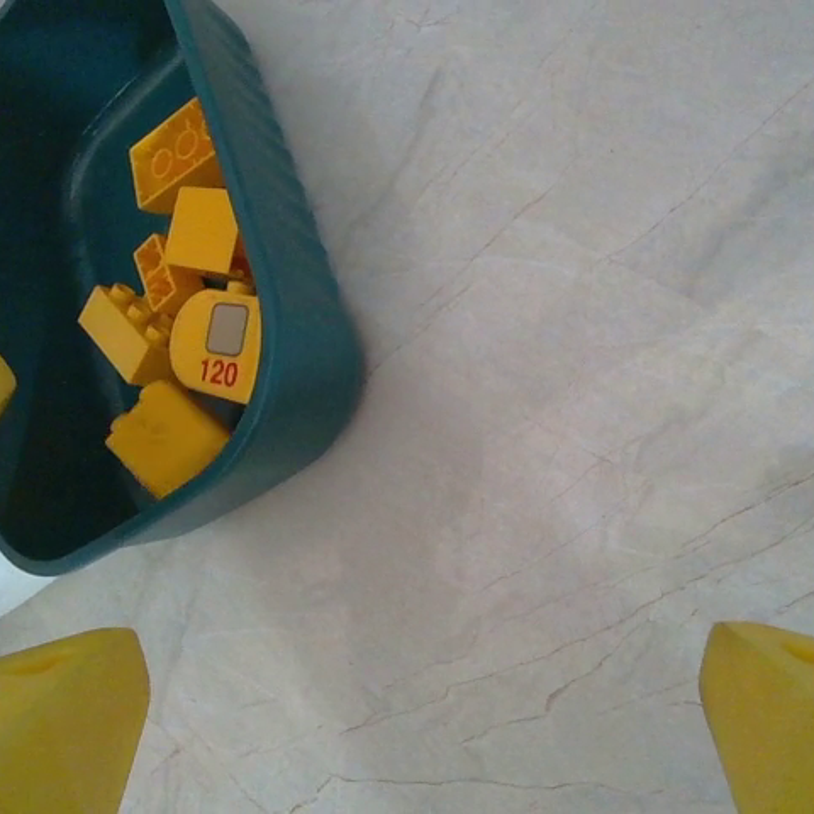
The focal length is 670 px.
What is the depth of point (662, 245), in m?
0.202
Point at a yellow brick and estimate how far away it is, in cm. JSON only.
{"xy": [119, 321], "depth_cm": 27.6}
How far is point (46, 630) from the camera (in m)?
0.339
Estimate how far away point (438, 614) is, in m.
0.228
